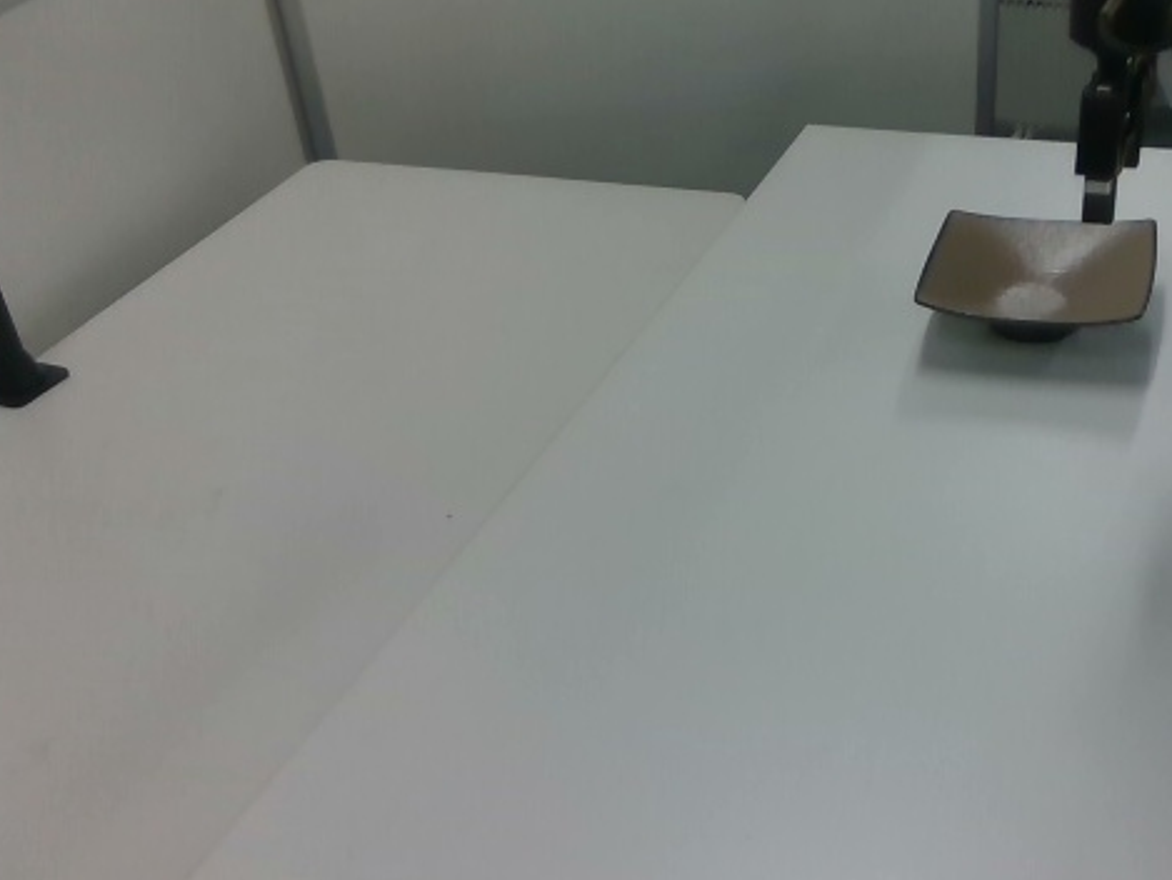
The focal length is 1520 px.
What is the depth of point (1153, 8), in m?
0.98
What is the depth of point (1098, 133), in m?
1.00
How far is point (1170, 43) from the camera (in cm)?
100.3
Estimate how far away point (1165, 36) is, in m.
1.00
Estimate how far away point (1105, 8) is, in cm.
98.7
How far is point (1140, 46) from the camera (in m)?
1.00
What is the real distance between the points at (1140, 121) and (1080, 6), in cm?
13.3
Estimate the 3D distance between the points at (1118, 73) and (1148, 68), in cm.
5.0
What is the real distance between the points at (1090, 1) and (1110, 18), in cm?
1.8
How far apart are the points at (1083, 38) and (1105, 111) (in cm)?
5.6
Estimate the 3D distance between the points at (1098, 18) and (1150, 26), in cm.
3.4
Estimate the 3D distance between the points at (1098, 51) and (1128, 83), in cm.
3.0
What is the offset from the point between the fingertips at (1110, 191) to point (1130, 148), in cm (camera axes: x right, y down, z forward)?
2.0, -3.6, 2.0
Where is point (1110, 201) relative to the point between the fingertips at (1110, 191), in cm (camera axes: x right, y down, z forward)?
-1.2, 1.8, -4.9
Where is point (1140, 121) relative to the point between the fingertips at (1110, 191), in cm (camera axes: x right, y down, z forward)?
2.3, -5.2, 0.5
